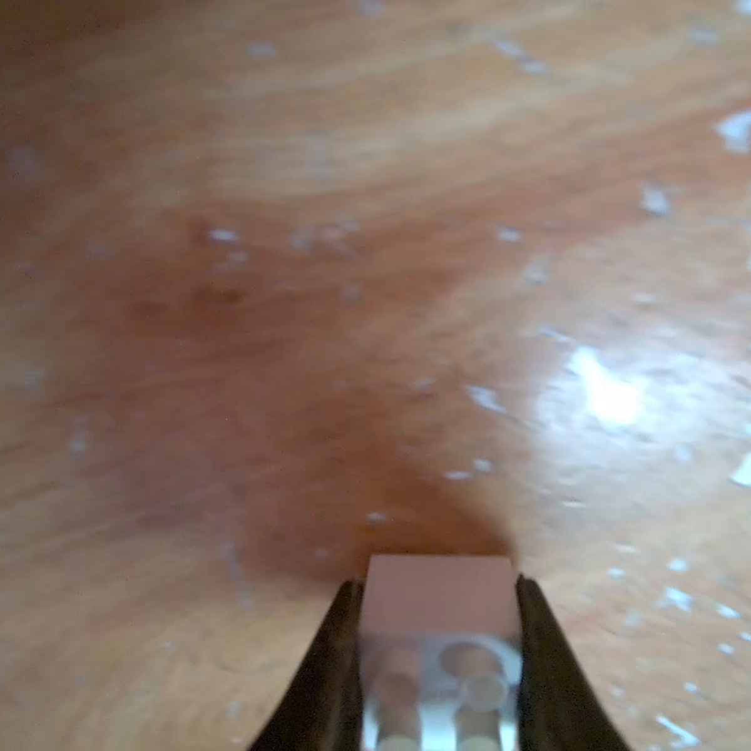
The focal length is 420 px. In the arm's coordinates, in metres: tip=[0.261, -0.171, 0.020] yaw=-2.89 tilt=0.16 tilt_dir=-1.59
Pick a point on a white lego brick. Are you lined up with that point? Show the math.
White lego brick: pixel (438, 650)
Going straight down, the gripper lands at: (432, 601)
Offset right in the picture ≈ 0.000 m
Offset up in the picture ≈ 0.005 m (measured in the arm's xy plane; from this camera angle, the point appears below the landing spot)
Picture right, in the arm's axes = (cos(yaw), sin(yaw)) = (cos(-2.89), sin(-2.89)) = (-0.969, -0.249)
Picture up, in the arm's axes = (-sin(yaw), cos(yaw)) = (0.249, -0.969)
Move = offset right × picture right + offset up × picture up = 0.000 × (-0.969, -0.249) + 0.005 × (0.249, -0.969) = (0.001, -0.005) m
New position = tip + move = (0.261, -0.171) + (0.001, -0.005) = (0.262, -0.176) m
Length of the move = √(0.001² + (-0.005)²) = 0.005 m
Lined up (within 0.02 m)? 0.005 < 0.02, so yes
